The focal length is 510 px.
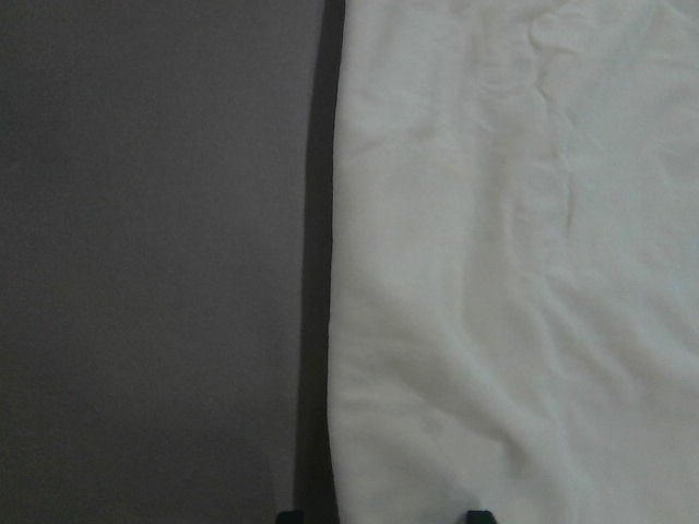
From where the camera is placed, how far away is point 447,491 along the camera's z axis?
0.503 ft

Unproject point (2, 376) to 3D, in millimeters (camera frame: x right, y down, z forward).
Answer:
(-100, 32, 145)

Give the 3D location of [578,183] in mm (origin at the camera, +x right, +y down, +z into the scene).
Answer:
(95, -34, 210)

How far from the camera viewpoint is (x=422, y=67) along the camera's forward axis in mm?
208

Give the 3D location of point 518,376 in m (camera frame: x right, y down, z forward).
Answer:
(0.057, 0.038, 0.174)

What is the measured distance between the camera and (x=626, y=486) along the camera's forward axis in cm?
18.2

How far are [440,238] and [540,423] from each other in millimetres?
71

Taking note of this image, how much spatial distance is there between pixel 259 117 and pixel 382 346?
0.094 metres

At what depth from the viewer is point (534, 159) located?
0.678ft

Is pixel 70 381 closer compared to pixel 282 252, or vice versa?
pixel 70 381

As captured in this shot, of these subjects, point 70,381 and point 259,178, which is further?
point 259,178

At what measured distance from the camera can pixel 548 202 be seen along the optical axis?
200 millimetres

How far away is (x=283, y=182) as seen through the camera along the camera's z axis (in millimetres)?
182

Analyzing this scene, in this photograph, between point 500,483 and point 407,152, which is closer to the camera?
point 500,483

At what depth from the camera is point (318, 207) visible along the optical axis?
0.602 ft

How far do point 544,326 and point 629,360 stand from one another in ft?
0.130

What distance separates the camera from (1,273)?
15.1 centimetres

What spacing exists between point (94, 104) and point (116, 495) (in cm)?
12.3

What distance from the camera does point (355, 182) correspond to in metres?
0.179

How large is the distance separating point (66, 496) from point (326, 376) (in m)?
0.082

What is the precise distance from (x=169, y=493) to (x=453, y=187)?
141 mm
